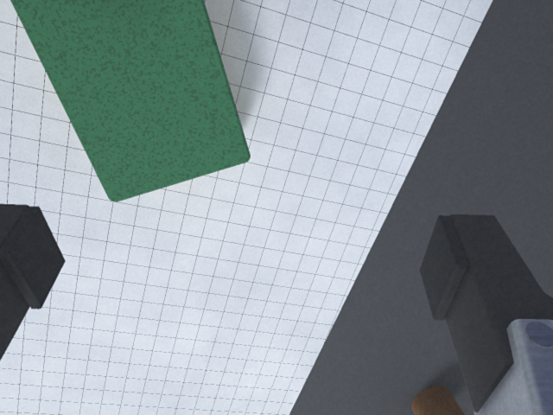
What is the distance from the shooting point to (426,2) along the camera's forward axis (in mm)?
191

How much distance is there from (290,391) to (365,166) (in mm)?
157

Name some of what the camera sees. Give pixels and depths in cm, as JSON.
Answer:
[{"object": "sponge", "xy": [139, 88], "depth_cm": 15.4}]

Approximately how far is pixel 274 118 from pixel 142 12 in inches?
3.00

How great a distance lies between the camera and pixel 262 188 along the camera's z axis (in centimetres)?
21.6

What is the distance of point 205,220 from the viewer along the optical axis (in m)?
0.219

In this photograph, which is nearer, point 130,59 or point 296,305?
point 130,59

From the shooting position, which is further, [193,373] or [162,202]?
[193,373]

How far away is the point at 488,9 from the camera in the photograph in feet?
0.645

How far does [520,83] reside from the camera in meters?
0.215

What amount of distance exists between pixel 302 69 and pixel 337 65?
0.016 meters

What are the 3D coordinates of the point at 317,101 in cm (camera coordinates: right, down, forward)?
(1.9, -4.9, 20.2)

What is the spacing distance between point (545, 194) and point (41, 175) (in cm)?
26.3

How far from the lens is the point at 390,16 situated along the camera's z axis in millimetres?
191

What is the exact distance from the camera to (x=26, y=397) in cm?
24.9

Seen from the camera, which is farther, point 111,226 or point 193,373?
point 193,373

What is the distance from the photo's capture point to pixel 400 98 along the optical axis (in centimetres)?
20.8

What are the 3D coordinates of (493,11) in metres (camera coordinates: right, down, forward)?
(0.098, -0.088, 0.197)
